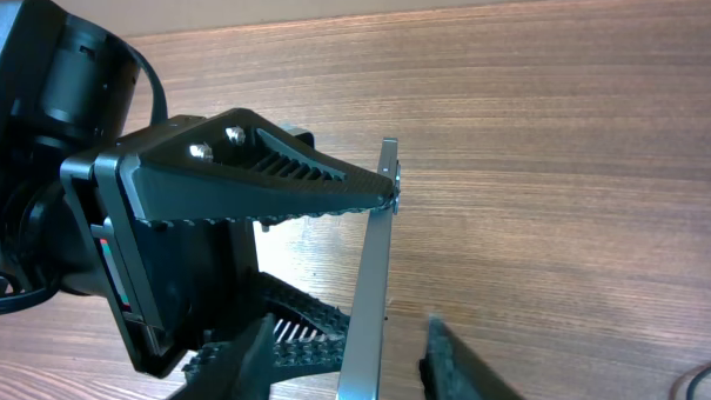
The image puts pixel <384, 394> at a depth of 352 mm.
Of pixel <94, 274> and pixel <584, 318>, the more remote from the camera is pixel <584, 318>.
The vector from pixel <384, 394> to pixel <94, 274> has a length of 284 mm.
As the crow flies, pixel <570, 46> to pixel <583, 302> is 289 mm.
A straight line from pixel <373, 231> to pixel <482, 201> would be 299 mm long.
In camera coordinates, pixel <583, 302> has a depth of 343 mm.
